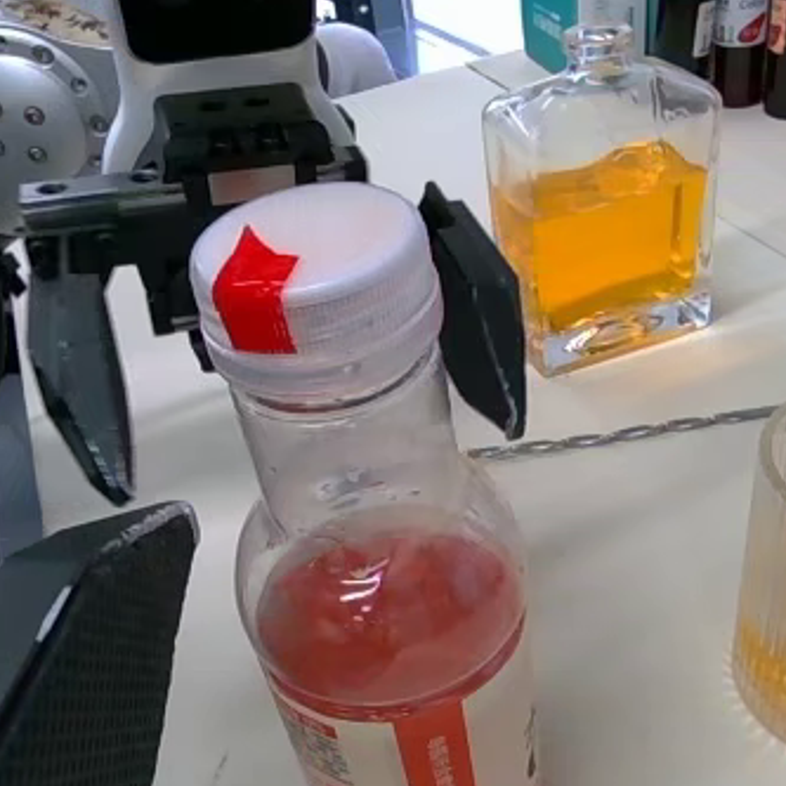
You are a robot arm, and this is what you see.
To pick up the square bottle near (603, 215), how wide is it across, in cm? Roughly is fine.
10 cm
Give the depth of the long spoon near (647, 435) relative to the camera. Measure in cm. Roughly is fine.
39 cm
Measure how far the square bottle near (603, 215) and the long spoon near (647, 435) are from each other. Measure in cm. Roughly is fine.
9 cm
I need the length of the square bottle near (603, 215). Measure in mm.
144 mm
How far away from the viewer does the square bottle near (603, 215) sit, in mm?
391 mm
